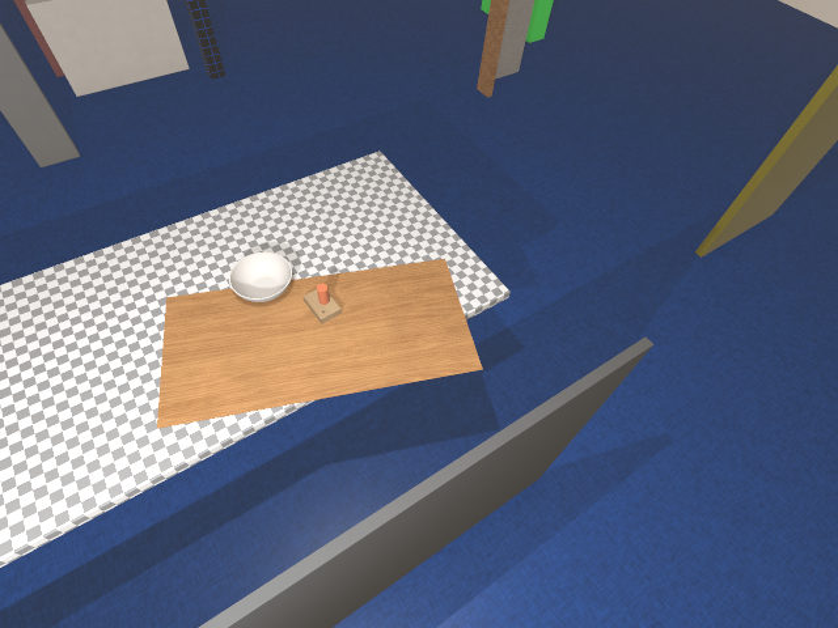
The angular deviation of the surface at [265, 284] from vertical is 90°.
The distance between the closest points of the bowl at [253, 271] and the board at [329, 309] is 4.1 cm.
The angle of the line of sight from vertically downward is 35°.
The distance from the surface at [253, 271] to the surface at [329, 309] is 22.4 cm.
